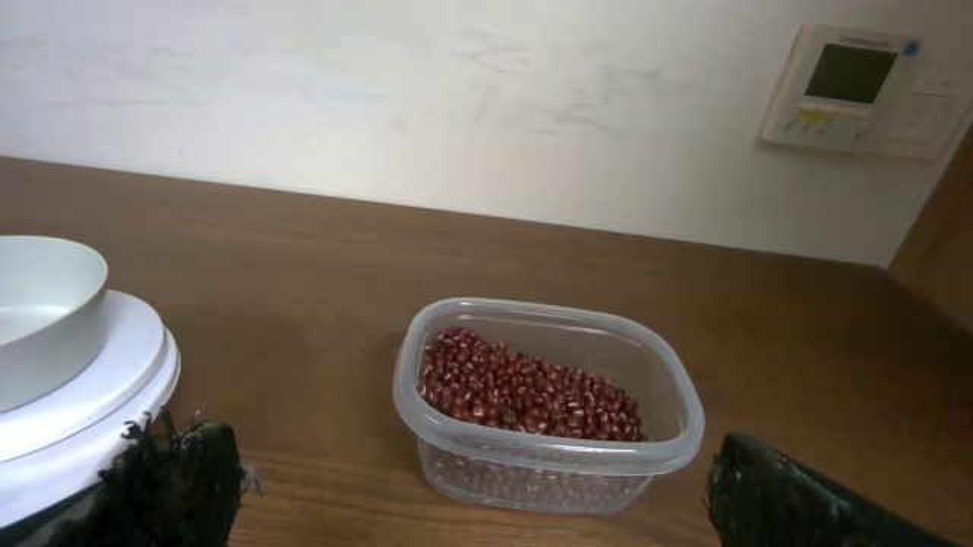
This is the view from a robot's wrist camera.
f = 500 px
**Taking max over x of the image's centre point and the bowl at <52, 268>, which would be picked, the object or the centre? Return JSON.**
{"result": "the centre"}

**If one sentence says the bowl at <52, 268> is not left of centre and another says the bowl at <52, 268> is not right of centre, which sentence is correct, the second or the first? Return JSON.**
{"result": "the second"}

